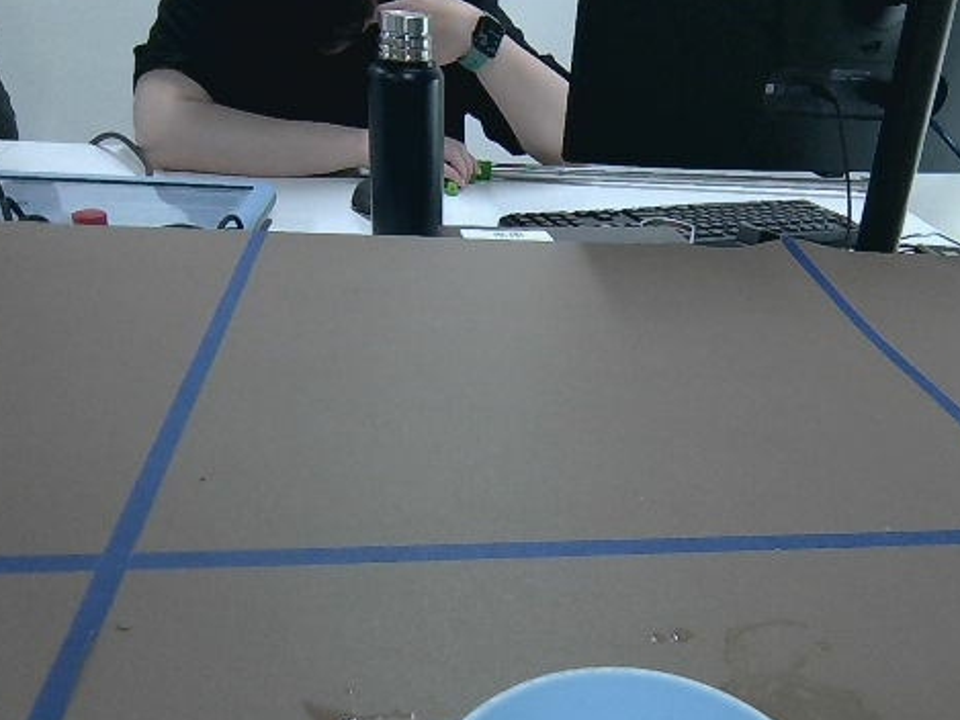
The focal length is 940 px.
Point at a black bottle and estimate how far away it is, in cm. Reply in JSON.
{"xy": [408, 123], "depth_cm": 87.8}
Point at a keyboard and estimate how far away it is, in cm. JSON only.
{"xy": [721, 223], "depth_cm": 110.6}
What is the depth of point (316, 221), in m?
1.031
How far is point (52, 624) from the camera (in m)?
0.311
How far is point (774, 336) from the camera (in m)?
0.593
